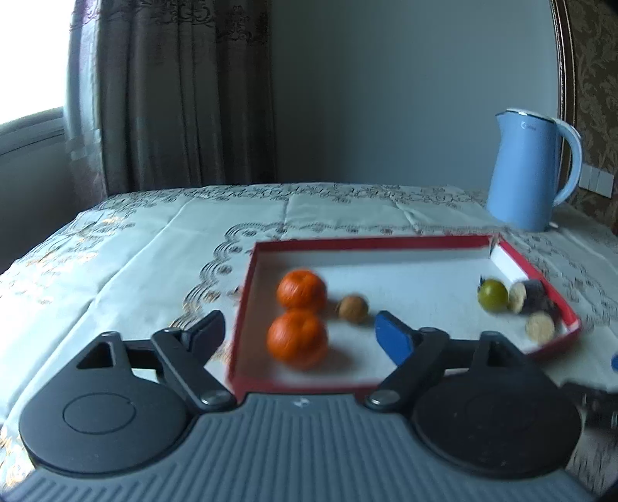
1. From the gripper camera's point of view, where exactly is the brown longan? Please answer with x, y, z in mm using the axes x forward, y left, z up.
[236, -43, -53]
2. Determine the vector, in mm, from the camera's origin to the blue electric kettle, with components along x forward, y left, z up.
[403, -429, 140]
